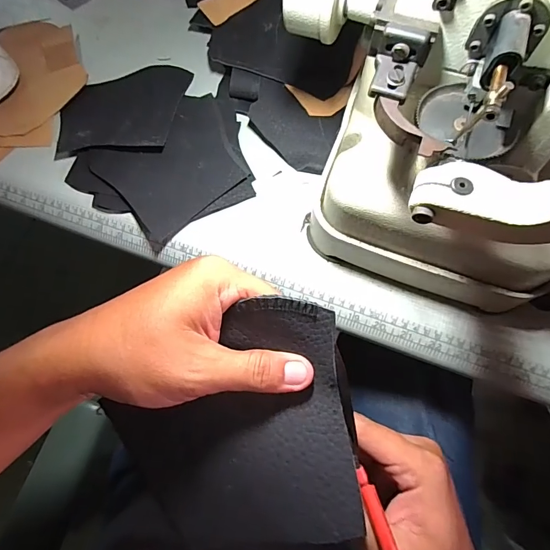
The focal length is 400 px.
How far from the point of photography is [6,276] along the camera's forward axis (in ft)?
3.08

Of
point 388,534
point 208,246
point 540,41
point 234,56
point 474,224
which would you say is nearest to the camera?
point 474,224

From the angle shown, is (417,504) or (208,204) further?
(208,204)

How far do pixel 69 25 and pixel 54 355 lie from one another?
51.3 cm

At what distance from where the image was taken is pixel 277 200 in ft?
1.35

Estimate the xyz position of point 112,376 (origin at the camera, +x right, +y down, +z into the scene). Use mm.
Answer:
(-84, 52, 203)

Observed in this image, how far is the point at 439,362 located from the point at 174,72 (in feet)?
1.45

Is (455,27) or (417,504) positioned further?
(417,504)

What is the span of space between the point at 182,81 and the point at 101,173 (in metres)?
0.16

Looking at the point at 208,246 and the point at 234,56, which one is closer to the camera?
the point at 208,246

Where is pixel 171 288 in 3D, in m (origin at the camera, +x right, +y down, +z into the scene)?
(-0.057, 0.007, 0.214)

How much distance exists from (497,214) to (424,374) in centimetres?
35.2

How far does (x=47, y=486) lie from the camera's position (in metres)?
0.43

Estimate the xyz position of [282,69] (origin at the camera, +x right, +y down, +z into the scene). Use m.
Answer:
(0.008, -0.237, 0.444)

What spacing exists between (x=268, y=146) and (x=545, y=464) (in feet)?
3.25

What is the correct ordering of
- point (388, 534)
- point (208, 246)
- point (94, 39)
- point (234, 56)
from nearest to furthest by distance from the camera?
point (388, 534) → point (208, 246) → point (234, 56) → point (94, 39)

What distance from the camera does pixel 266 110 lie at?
427 millimetres

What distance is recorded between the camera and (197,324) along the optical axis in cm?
21.6

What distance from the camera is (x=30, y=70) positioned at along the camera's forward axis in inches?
18.14

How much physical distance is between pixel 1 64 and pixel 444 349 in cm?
56.7

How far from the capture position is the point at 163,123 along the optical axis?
16.77 inches

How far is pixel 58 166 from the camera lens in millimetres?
421

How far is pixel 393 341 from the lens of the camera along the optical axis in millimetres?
385
